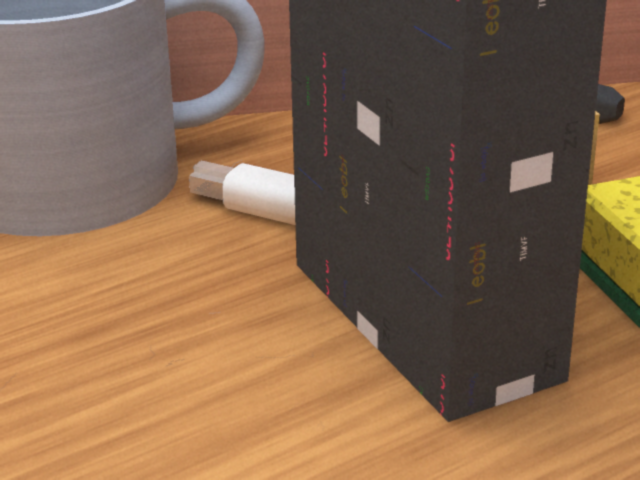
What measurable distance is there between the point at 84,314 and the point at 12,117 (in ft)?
0.232

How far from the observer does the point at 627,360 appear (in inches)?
14.14

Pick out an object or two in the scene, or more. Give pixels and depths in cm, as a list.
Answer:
- plug [247, 189]: 43.0 cm

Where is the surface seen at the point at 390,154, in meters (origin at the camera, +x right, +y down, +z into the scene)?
(0.018, -0.022, 0.328)

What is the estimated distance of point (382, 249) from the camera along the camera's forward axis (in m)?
0.345

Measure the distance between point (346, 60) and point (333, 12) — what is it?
0.013 metres

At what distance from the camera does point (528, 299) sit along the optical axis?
1.075ft

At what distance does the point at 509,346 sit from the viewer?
33.2cm

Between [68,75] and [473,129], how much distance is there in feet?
0.523

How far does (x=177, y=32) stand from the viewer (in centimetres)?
49.0

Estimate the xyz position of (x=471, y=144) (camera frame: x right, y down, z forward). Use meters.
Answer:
(0.035, -0.022, 0.296)

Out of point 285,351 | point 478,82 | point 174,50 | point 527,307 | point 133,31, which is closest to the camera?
point 478,82

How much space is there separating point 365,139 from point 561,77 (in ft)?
0.200

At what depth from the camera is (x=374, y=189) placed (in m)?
0.341

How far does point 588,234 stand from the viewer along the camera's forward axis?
0.392 m

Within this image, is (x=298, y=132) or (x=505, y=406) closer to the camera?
(x=505, y=406)

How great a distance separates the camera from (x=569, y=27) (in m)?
0.294

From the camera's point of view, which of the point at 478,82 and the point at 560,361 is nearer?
the point at 478,82
